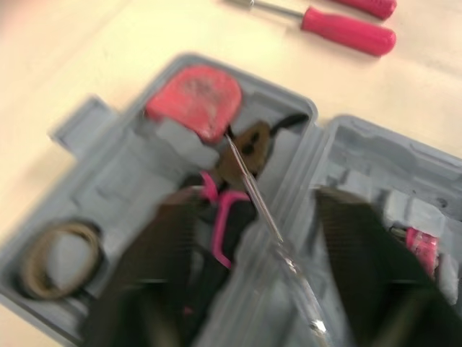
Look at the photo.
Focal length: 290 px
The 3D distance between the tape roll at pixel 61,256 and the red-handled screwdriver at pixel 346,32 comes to 11.3 inches.
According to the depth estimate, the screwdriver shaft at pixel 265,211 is 6.6 inches from the camera.
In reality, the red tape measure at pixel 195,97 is 2.2 inches wide.
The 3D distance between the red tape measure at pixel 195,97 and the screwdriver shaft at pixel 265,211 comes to 3.7 inches.
